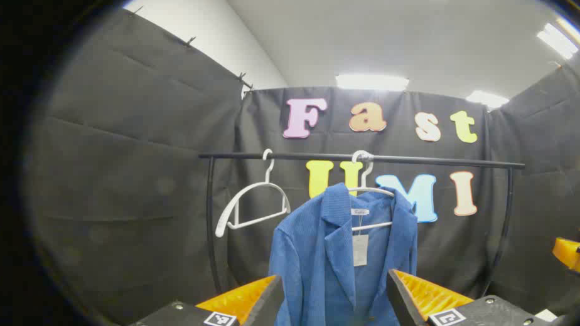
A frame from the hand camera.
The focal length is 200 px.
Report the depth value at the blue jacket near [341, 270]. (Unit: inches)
14
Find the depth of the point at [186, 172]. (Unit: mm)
1036
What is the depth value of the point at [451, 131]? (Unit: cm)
100
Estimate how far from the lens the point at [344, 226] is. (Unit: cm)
37
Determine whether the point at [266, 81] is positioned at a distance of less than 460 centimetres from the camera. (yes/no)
yes
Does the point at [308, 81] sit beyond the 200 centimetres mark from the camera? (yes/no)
yes
